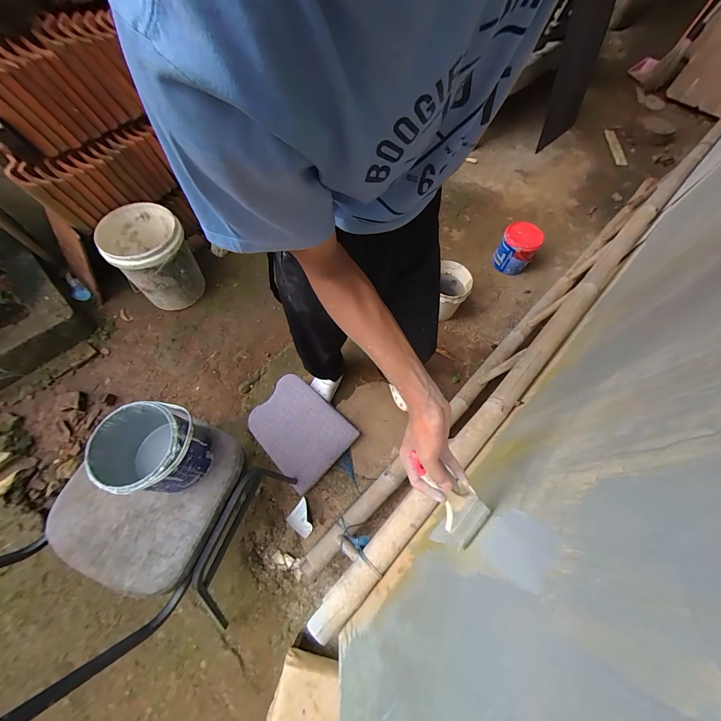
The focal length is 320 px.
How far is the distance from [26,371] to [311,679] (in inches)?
59.35

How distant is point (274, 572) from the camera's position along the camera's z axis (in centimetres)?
109.1

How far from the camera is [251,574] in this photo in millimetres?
1072

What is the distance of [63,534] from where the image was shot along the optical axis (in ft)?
2.46

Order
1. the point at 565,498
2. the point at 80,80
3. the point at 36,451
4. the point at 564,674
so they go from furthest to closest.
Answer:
1. the point at 36,451
2. the point at 80,80
3. the point at 565,498
4. the point at 564,674

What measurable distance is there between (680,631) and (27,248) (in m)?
2.17

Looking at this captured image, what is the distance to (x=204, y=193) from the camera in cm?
26.1

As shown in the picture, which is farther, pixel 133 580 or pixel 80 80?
pixel 80 80

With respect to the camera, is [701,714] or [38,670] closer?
[701,714]

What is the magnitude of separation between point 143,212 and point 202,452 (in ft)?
3.73

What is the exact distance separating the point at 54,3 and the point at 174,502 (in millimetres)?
1516

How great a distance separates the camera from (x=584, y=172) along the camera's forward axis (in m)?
2.08

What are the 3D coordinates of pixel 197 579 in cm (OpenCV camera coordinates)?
(-38.8, 52.0, 76.0)

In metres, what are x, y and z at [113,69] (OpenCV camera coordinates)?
(-0.863, -1.016, 1.118)

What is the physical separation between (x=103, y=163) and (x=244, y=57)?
4.961 feet

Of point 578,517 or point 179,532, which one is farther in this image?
point 179,532

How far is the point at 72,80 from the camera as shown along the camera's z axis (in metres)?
1.05

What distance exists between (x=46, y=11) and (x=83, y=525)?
4.835 ft

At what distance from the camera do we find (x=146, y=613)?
1.01m

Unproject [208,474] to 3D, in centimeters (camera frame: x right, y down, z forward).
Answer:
(-38.3, 28.8, 80.3)

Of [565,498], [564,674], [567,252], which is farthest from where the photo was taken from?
[567,252]

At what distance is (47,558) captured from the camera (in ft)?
3.42

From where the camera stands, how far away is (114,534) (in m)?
0.75
